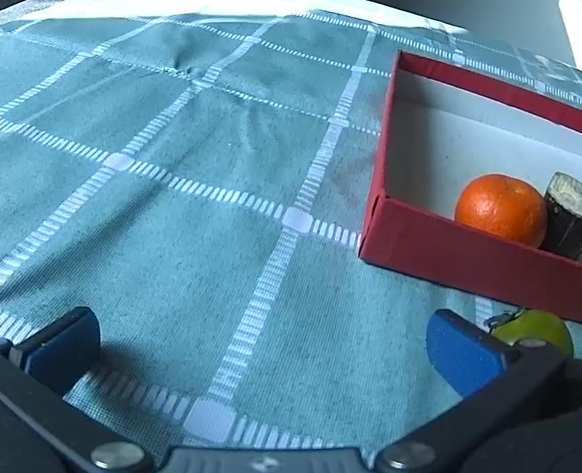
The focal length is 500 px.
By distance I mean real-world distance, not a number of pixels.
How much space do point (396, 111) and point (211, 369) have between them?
0.752ft

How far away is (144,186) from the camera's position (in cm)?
21.8

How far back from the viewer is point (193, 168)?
0.238m

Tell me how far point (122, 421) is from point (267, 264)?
0.282 ft

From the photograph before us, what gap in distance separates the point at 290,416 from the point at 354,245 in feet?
0.298

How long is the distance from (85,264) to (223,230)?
0.193 feet

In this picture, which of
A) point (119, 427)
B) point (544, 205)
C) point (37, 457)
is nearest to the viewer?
point (37, 457)

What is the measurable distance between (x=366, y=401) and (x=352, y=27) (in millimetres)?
394

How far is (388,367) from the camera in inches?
6.60

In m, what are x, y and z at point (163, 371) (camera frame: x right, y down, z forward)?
(-0.040, 0.043, 0.150)

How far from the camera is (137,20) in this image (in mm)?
384

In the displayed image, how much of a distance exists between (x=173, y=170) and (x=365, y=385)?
13.5cm

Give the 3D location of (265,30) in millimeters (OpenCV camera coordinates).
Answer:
(-21, -179, 408)

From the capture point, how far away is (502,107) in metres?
0.327

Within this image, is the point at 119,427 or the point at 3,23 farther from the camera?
the point at 3,23

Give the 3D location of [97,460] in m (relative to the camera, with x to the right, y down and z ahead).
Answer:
(-0.026, 0.032, 0.061)

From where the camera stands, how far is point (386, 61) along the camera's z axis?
1.322 ft

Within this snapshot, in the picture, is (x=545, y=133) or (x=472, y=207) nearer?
(x=472, y=207)

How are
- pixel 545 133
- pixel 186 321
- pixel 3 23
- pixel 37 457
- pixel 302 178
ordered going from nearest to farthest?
pixel 37 457 → pixel 186 321 → pixel 302 178 → pixel 545 133 → pixel 3 23

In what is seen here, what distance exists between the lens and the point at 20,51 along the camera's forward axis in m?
0.303

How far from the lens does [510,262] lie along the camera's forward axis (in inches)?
7.29

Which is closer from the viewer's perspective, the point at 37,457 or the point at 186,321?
the point at 37,457

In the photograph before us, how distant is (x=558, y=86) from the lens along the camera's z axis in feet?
1.553
